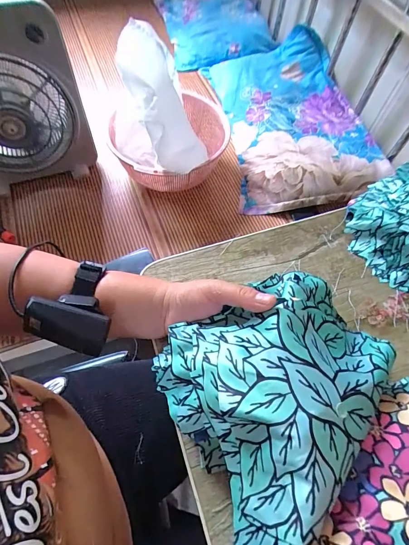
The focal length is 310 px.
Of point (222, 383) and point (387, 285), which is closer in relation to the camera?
point (222, 383)

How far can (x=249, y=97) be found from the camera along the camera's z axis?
38.05 inches

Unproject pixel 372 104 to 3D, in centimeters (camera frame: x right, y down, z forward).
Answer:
(48.4, -48.4, 88.4)

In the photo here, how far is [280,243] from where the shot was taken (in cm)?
38.8

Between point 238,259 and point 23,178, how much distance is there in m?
0.700

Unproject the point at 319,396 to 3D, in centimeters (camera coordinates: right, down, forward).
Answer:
(8.1, 8.7, 21.6)

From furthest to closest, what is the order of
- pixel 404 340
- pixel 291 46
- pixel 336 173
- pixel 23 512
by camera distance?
pixel 291 46, pixel 336 173, pixel 404 340, pixel 23 512

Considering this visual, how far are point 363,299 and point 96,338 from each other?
0.291m

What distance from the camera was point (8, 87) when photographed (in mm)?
640

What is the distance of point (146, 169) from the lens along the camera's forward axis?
72.0 centimetres

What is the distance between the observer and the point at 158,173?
706 millimetres

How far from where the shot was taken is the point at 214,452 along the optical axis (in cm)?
27.3

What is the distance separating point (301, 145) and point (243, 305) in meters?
0.733

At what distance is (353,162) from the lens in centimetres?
82.1

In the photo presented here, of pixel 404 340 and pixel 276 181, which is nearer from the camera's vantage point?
pixel 404 340

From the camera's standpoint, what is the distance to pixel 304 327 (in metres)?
0.251

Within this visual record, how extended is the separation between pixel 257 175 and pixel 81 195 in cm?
48.3

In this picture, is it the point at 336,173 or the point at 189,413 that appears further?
the point at 336,173

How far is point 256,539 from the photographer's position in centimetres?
21.2

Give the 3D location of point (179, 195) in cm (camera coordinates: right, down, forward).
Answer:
(-6.7, -20.8, 83.2)

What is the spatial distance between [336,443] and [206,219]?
0.738 metres

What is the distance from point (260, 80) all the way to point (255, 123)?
0.793ft

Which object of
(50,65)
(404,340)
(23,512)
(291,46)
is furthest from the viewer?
(291,46)
